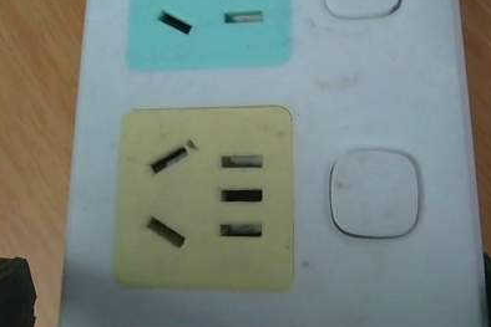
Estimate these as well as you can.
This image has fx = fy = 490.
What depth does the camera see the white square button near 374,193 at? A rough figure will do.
9 cm
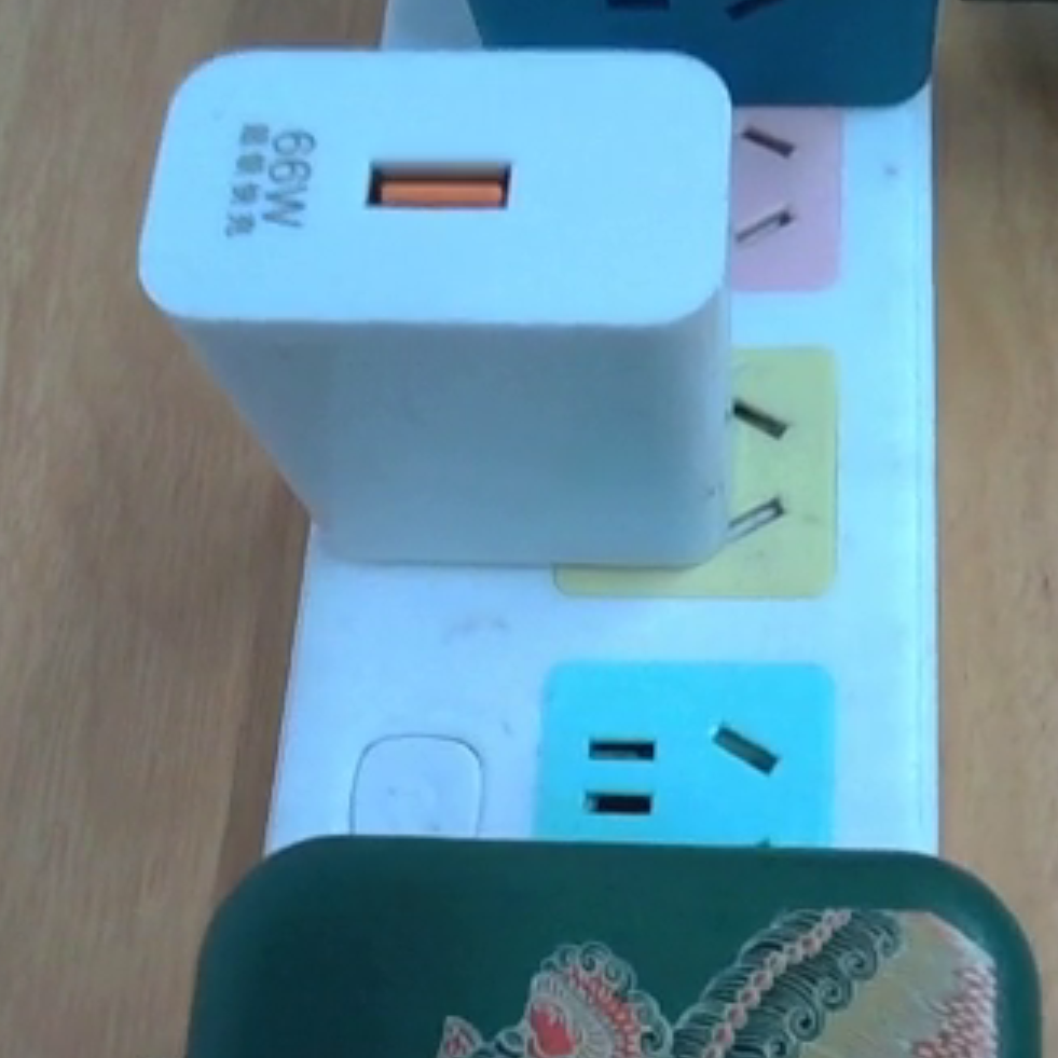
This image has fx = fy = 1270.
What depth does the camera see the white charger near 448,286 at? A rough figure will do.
11 cm
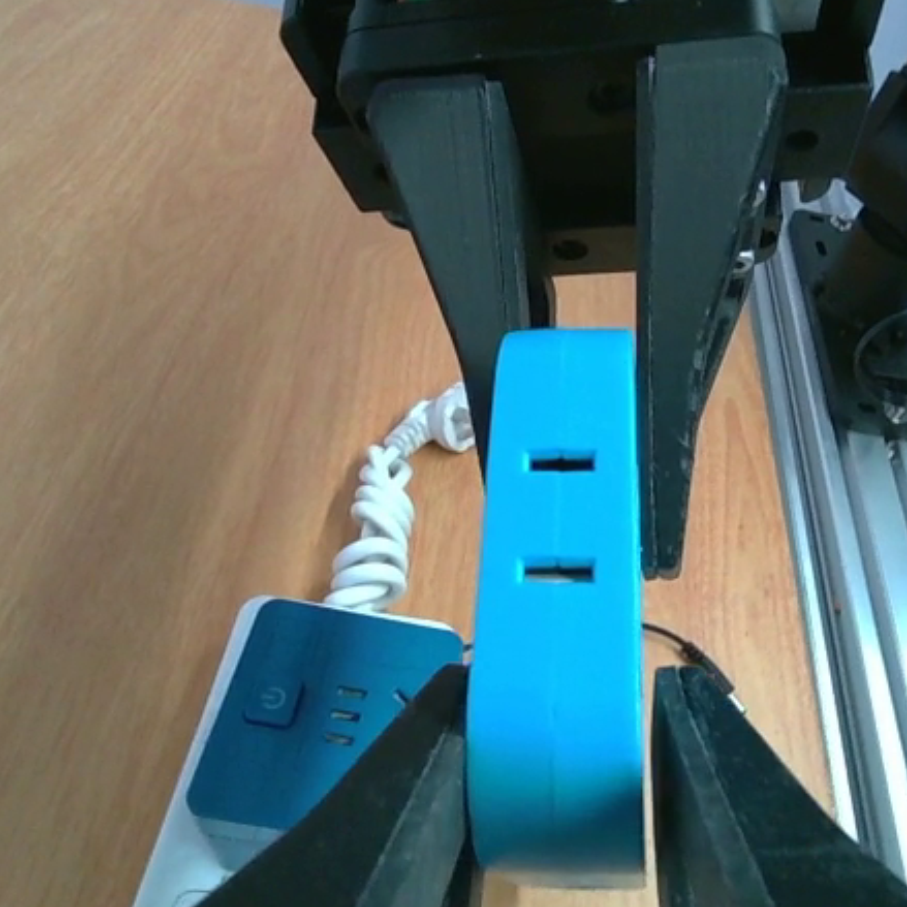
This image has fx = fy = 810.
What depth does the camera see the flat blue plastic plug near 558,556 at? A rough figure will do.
8 cm
